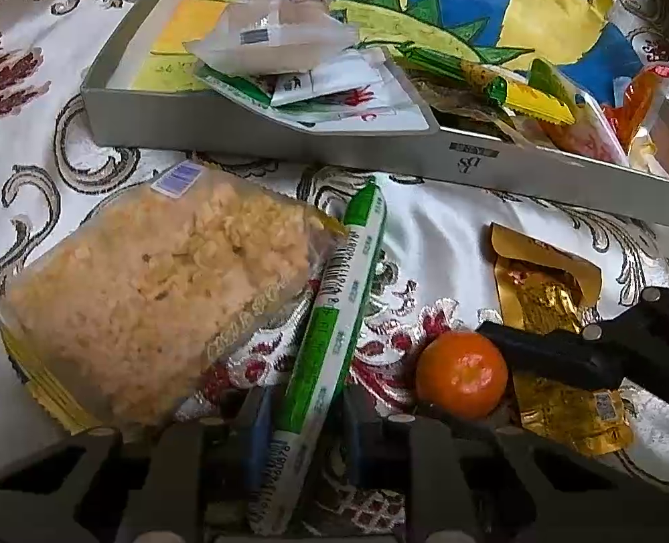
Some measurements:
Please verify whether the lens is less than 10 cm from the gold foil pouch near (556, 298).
no
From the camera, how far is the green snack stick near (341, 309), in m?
Around 0.164 m.
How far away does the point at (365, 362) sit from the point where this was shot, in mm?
The point at (365, 362) sits about 175 mm away.
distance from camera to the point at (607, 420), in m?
The depth is 0.182 m.
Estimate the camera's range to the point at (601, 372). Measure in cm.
14.3 cm from the camera.
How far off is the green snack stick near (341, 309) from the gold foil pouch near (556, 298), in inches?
4.0 in or so.
